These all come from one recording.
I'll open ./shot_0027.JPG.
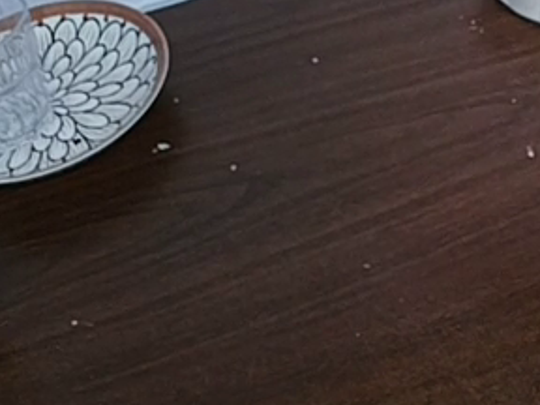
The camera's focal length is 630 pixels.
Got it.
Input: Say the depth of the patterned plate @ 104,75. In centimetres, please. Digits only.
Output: 47.4
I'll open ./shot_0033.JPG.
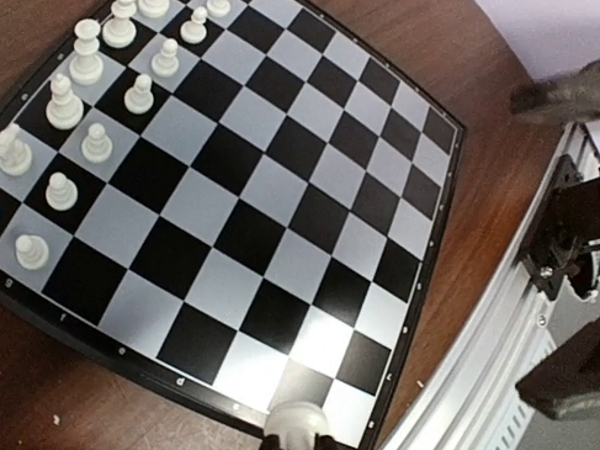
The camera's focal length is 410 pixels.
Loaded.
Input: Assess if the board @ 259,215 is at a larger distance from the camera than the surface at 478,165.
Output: Nope
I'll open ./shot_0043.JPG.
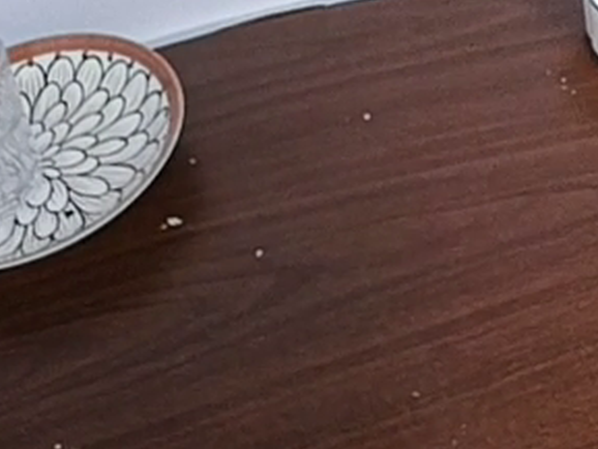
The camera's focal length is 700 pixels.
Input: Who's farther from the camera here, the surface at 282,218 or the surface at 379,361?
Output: surface at 282,218
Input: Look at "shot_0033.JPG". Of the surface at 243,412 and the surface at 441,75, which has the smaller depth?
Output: surface at 243,412
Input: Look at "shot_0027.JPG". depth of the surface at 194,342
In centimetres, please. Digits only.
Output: 33.5
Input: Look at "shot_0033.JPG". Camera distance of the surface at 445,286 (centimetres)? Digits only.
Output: 29.7
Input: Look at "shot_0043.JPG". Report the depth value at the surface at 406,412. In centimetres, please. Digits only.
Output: 30.6
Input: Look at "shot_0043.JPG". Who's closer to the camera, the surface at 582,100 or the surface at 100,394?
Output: surface at 100,394
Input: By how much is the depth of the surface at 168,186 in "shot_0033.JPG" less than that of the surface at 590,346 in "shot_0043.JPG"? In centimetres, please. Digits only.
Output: 11.6
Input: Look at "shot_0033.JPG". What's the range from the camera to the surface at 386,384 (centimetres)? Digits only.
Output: 23.6
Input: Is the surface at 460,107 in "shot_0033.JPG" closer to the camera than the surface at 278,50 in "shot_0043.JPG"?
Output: Yep
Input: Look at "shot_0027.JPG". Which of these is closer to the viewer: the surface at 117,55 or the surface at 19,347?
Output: surface at 19,347
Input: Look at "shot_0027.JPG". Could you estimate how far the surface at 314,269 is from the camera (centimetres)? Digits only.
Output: 35.9
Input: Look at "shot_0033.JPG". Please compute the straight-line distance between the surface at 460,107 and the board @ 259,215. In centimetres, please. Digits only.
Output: 24.5
